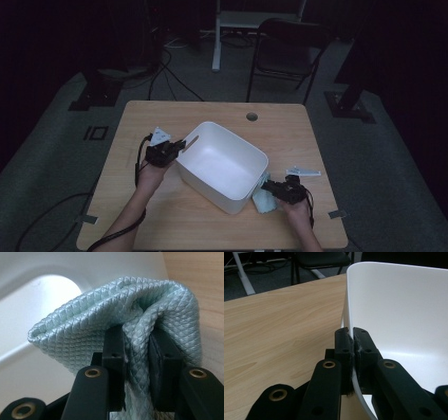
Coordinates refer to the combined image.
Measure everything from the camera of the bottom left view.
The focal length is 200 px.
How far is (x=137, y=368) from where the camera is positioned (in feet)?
0.293

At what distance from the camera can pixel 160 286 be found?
9.6cm

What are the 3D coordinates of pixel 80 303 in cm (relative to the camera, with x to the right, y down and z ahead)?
(-1.5, -1.6, 9.4)

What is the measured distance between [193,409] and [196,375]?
0.015m

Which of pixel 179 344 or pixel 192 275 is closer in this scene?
pixel 179 344

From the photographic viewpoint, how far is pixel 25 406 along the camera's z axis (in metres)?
0.061

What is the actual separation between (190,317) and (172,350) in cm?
2.4

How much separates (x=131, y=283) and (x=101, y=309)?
2.0cm

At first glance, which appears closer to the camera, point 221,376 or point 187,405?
point 187,405

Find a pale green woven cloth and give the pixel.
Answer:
(126, 322)

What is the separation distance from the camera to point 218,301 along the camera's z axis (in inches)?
6.49

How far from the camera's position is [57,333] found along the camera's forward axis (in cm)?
9.1

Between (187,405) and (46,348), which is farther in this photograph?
(46,348)

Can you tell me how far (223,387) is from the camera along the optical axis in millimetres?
63

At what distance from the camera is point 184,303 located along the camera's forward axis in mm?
92

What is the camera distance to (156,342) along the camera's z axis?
85 mm

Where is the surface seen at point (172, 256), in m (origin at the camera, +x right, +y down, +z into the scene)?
(0.069, -0.092, 0.222)

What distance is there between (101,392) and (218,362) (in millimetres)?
110
